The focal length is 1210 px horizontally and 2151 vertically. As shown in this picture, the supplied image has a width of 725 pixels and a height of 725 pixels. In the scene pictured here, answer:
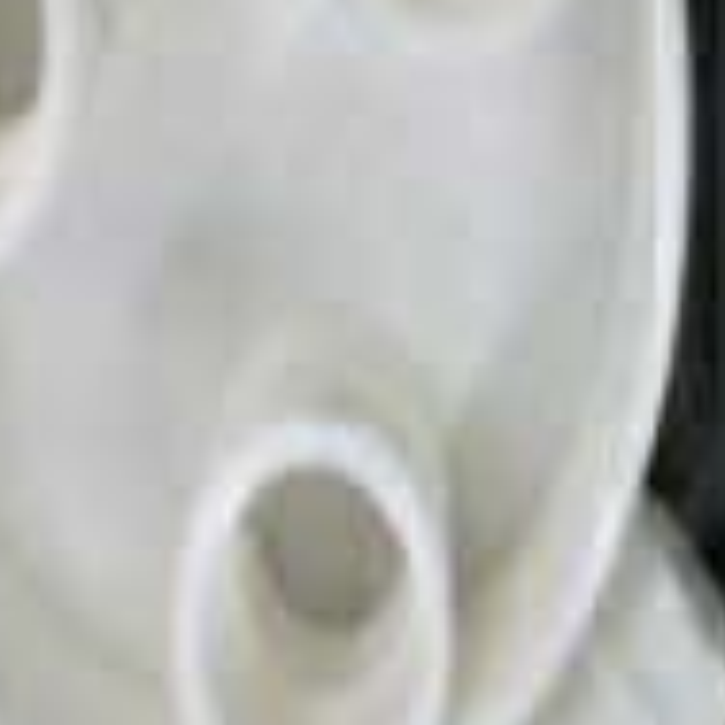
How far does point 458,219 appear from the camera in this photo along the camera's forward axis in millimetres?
156

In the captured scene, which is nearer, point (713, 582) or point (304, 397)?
point (304, 397)

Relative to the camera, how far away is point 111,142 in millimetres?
156

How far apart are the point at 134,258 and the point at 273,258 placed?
0.056 feet

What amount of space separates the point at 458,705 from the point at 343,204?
0.126 ft

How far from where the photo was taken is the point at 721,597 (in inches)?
6.31

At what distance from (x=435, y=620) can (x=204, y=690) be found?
0.027 meters

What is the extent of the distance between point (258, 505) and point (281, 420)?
0.028 meters

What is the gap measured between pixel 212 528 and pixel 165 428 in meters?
0.022

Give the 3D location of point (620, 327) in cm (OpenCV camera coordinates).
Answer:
(3.2, -0.2, 14.9)

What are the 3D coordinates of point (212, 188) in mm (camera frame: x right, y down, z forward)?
(-19, -12, 157)

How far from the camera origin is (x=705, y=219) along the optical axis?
0.162 m

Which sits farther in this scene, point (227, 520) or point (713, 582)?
point (713, 582)

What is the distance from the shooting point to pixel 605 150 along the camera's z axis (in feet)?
0.497

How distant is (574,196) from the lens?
153 mm

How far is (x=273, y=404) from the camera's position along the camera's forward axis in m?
0.146

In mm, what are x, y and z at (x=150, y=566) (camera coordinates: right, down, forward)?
(-27, 15, 167)

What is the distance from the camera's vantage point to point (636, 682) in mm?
149

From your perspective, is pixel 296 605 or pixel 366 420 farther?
pixel 296 605

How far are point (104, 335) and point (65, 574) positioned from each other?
19mm

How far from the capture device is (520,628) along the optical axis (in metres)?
0.152
